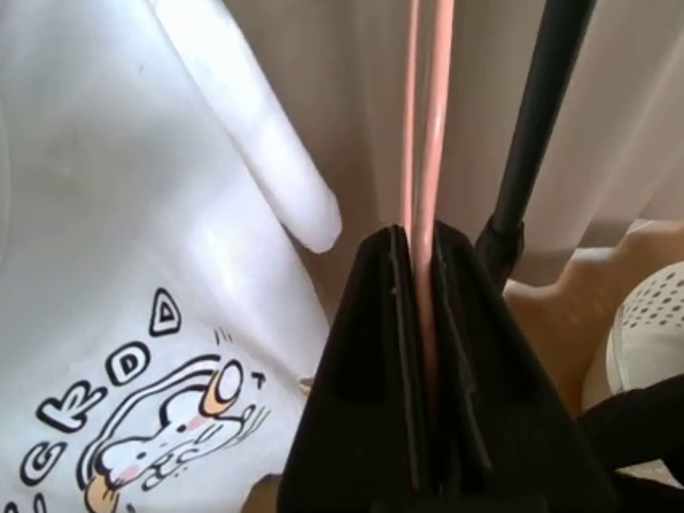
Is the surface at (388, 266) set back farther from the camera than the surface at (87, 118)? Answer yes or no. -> no
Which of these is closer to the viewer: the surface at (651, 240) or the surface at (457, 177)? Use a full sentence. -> The nearer to the camera, of the surface at (651, 240) and the surface at (457, 177), is the surface at (457, 177).
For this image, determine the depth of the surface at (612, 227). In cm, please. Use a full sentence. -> The photo places the surface at (612, 227) at a depth of 113.3 centimetres.
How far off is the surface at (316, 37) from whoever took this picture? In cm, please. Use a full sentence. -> The range from the camera to the surface at (316, 37) is 40.5 centimetres.
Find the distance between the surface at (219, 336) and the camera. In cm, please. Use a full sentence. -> Along the camera's viewing axis, the surface at (219, 336) is 41.1 centimetres out.
